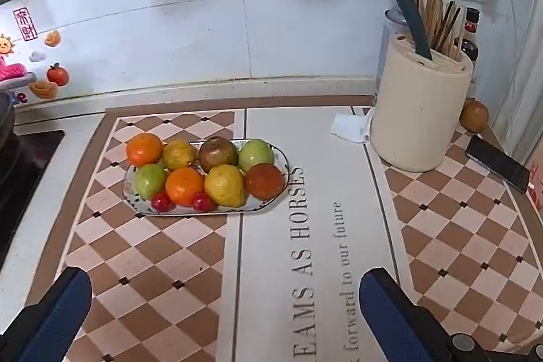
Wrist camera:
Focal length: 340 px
Should someone behind the camera, looking the same way, grab the phone with their right or left hand if they want to reach across their body?
A. left
B. right
Answer: A
A curtain drawn sideways across the camera's view hides the phone sooner than the fruit at pixel (224,182). Was it drawn from the left or right?
A. left
B. right
Answer: B
Suppose a toy car drives from the cream utensil holder at pixel (421,96) straight to the photo's left side. Does it have to cross the middle of the photo?
A. no
B. yes
Answer: B
